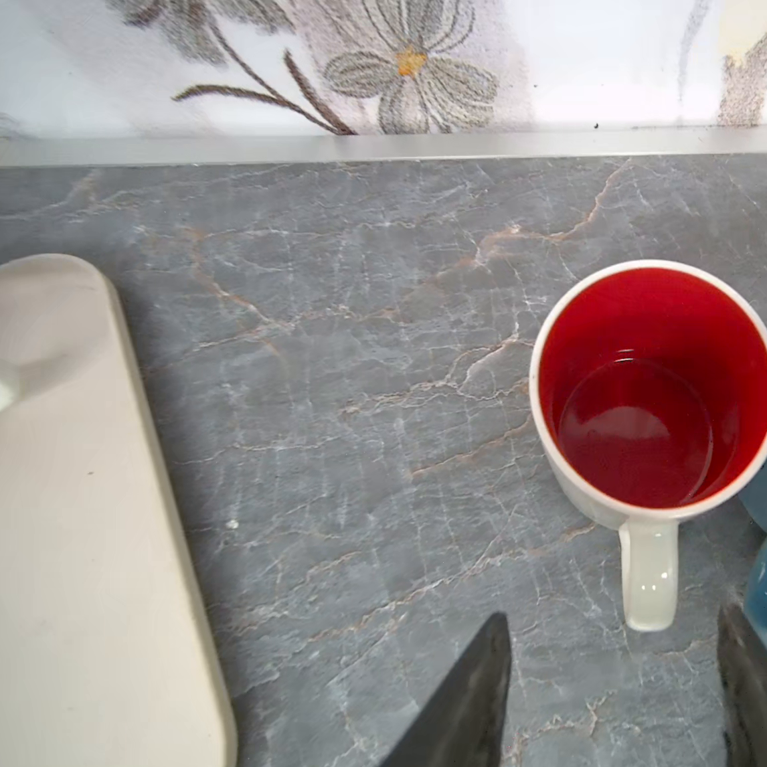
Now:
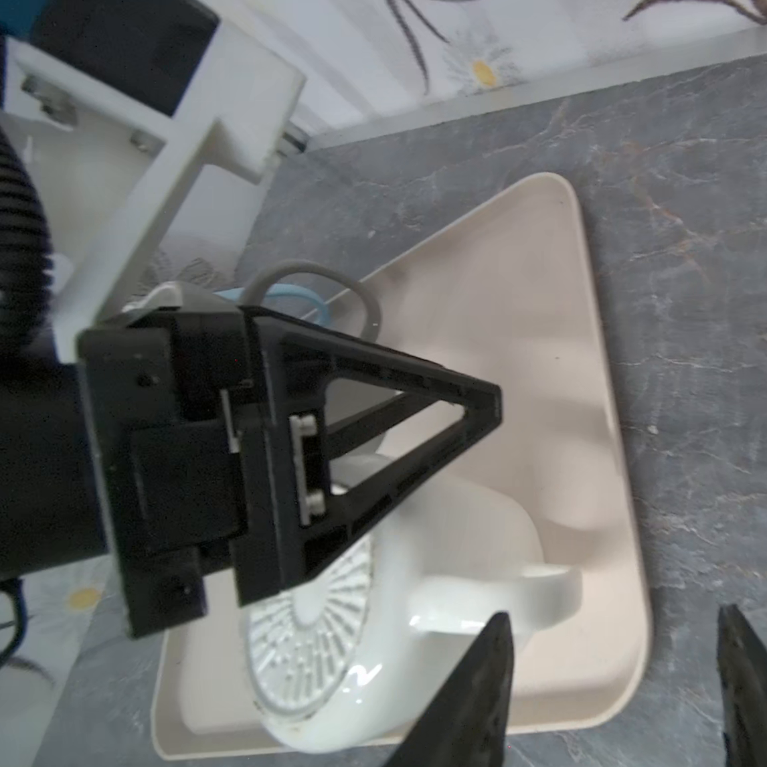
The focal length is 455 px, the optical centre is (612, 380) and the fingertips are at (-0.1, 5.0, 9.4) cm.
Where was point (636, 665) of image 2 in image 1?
out of view
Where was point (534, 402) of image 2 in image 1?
[52, 537]
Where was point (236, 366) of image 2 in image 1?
out of view
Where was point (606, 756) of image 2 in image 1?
out of view
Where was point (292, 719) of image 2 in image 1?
out of view
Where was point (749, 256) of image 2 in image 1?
[327, 338]
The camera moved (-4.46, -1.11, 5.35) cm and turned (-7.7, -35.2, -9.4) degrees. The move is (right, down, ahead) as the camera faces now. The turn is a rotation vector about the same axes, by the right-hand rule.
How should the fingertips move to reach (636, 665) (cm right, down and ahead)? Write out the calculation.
Match in image 1: out of view, so can't triangulate
Depth: about 17.4 cm
Right of the camera: about 0.9 cm
Down from the camera: about 10.3 cm
Offset = (right, down, depth) - fingertips = (0.9, 10.3, 17.4) - (-0.1, 5.0, 9.4) = (1.0, 5.3, 8.0) cm
Would the fingertips close on that exact spot? no
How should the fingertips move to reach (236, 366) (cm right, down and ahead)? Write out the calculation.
Match in image 1: out of view, so can't triangulate
Depth: about 11.2 cm
Right of the camera = (x - centre x) * depth / focal length = (236 - 612) * 11.2 / 455 = -9.3 cm
Down from the camera = (y - centre y) * depth / focal length = (366 - 380) * 11.2 / 455 = -0.3 cm
Offset = (right, down, depth) - fingertips = (-9.3, -0.3, 11.2) - (-0.1, 5.0, 9.4) = (-9.2, -5.3, 1.8) cm
Would the fingertips close on that exact spot? no
